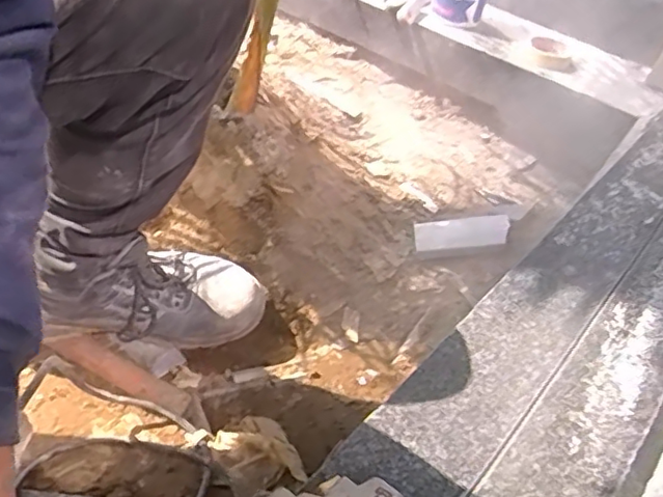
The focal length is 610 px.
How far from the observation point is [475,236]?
0.96 metres

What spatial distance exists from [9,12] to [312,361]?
56.3 cm

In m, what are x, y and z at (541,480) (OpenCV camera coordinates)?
(0.156, 0.173, 0.455)

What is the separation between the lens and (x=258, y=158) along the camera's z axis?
0.82 metres

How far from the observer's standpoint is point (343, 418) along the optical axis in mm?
701

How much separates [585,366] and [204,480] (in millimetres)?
386

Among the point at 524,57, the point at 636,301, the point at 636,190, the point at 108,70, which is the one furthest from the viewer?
the point at 524,57

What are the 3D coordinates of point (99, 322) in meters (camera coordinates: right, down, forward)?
(-0.245, 0.078, 0.638)

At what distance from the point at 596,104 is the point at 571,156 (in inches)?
3.75

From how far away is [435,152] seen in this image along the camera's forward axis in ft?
3.90

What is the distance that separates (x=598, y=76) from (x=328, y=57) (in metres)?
0.54

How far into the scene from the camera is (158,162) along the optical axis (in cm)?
45.0

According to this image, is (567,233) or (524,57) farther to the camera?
(524,57)

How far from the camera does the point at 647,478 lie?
52.2cm

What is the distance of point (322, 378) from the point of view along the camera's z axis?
0.74 m

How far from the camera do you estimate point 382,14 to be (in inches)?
48.90

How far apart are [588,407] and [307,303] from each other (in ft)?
1.27

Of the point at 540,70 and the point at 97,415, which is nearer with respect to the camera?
the point at 97,415

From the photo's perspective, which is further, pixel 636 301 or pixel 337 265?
pixel 337 265

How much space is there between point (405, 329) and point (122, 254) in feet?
1.31

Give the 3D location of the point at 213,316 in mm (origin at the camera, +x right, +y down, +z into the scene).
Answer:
(-134, 78, 690)

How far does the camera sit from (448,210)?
3.406 feet

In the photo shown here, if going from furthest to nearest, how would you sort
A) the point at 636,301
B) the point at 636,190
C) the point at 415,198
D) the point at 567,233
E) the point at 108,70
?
the point at 415,198, the point at 636,190, the point at 567,233, the point at 636,301, the point at 108,70
